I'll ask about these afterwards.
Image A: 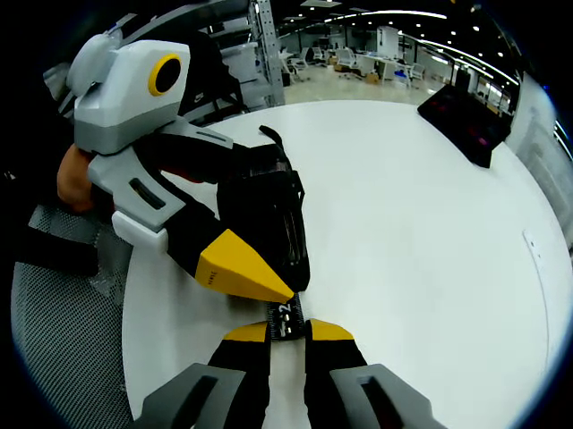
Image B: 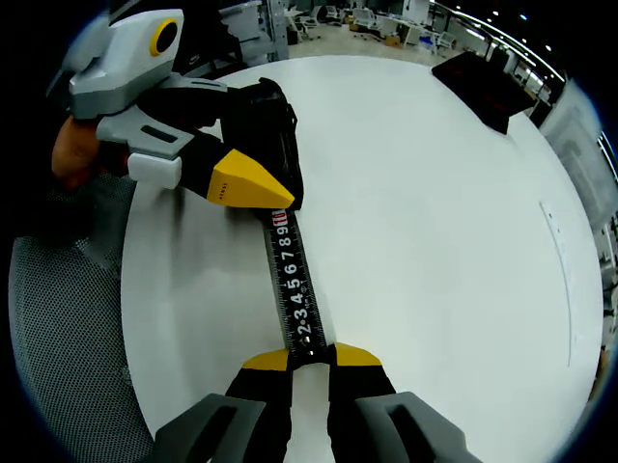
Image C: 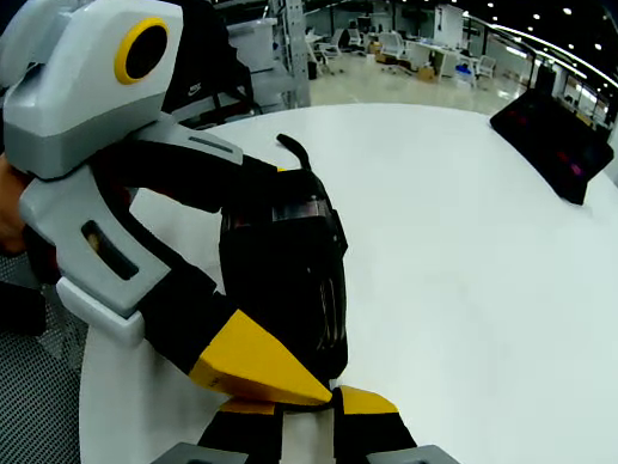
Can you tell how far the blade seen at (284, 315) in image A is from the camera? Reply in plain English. By my estimate, the blade seen at (284, 315) in image A is 0.107 m from the camera.
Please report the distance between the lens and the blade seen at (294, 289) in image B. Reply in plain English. The blade seen at (294, 289) in image B sits 0.116 m from the camera.
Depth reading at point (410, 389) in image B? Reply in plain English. Point (410, 389) in image B is at a depth of 0.110 m.
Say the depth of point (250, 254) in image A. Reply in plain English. Point (250, 254) in image A appears at a camera distance of 0.092 m.
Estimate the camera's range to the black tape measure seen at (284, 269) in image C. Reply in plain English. From the lens, the black tape measure seen at (284, 269) in image C is about 0.094 m away.
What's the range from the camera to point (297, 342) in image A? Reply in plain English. The photo places point (297, 342) in image A at a depth of 0.119 m.
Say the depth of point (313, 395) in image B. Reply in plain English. The range from the camera to point (313, 395) in image B is 0.113 m.
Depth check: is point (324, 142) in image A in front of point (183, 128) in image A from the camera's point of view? no
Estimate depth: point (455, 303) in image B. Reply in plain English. Along the camera's viewing axis, point (455, 303) in image B is 0.129 m out.
